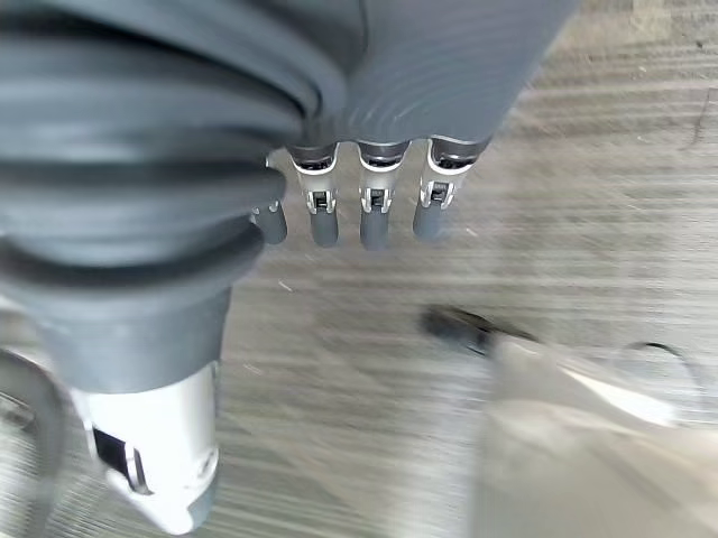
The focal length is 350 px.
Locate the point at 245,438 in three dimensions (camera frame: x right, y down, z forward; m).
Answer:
(-0.208, 0.319, 0.759)

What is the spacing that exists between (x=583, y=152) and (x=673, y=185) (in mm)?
132

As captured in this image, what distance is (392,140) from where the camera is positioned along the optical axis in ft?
0.31

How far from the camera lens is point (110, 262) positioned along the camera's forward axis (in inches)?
1.95

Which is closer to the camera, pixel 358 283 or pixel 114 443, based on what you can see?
pixel 114 443

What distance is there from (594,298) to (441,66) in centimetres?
62.2

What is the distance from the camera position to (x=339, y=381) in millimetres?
687

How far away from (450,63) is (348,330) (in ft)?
2.01

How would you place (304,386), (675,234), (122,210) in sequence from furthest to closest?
(304,386) → (675,234) → (122,210)

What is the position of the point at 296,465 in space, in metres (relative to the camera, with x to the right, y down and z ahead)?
(-0.095, 0.365, 0.736)

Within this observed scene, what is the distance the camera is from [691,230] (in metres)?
0.52

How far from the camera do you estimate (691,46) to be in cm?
49.4

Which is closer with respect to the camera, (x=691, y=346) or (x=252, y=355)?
(x=691, y=346)

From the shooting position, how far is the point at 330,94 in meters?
0.07

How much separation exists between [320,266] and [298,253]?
0.05 metres

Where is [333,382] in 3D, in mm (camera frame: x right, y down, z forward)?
(-17, 183, 691)

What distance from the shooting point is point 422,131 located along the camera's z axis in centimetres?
9.1

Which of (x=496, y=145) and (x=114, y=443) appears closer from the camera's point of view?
(x=114, y=443)

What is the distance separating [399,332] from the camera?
25.39 inches

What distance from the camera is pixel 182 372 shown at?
0.06 meters

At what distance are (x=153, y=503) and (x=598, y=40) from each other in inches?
29.32

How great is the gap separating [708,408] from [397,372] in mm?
473

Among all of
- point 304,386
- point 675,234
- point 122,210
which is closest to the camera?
point 122,210
